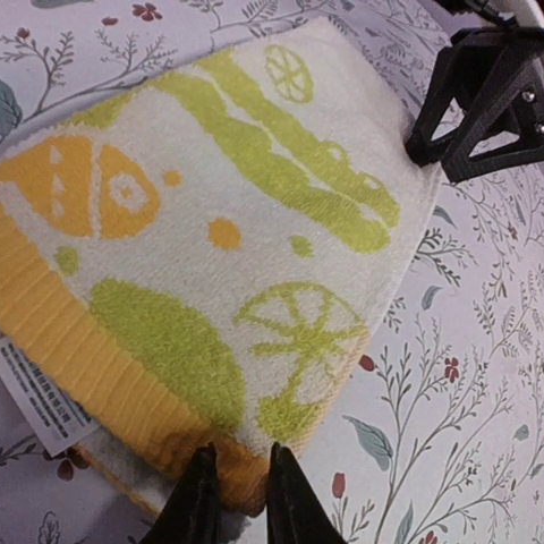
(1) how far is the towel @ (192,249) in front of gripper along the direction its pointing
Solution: 3.9 centimetres.
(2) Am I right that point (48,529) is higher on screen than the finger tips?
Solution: No.
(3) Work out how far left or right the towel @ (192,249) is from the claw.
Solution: Left by 1.5 centimetres.
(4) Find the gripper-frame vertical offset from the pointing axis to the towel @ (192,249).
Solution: Up by 4.4 centimetres.
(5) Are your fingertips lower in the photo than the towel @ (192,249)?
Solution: Yes.
